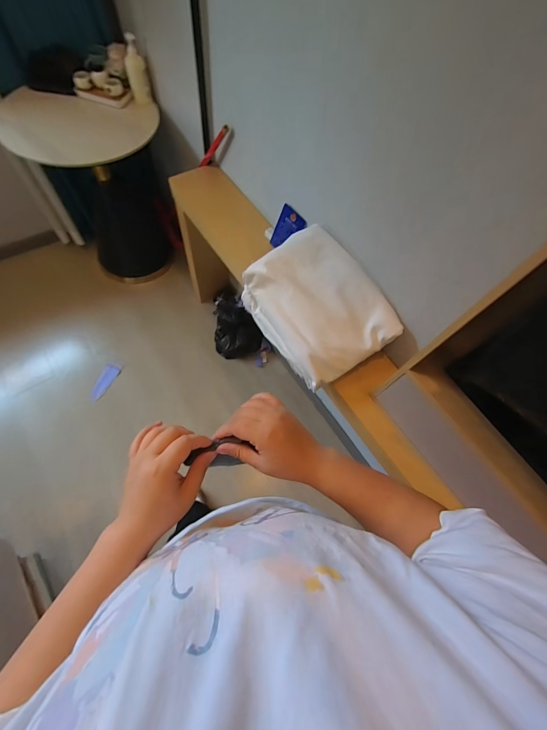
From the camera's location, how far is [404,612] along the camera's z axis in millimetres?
207

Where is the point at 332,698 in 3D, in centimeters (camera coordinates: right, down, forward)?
(3.1, 17.9, 16.5)

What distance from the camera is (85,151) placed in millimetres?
1256

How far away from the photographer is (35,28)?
3.978 feet

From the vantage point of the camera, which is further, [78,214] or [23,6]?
[78,214]

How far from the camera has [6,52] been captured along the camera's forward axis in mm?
1197

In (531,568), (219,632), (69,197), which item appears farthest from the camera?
(69,197)

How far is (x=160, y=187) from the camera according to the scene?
1530 millimetres

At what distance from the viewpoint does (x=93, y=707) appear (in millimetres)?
183

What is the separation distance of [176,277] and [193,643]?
180.5cm

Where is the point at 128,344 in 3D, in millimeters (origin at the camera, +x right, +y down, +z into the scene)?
(-781, -112, 1652)

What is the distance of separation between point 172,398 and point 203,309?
1.703 feet

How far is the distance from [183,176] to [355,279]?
2.803 ft

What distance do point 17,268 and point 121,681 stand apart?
2248 mm

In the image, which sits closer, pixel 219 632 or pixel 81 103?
pixel 219 632

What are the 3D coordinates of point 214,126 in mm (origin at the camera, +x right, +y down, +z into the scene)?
(-213, -856, 1106)

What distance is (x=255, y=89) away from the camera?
913 mm

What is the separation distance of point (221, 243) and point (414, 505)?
1260mm

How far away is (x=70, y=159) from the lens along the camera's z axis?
124.7 cm

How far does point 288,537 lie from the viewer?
26.4 centimetres

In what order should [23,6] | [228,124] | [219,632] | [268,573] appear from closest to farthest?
[219,632]
[268,573]
[228,124]
[23,6]

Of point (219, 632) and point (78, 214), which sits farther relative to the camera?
point (78, 214)

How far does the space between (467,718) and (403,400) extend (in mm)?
642
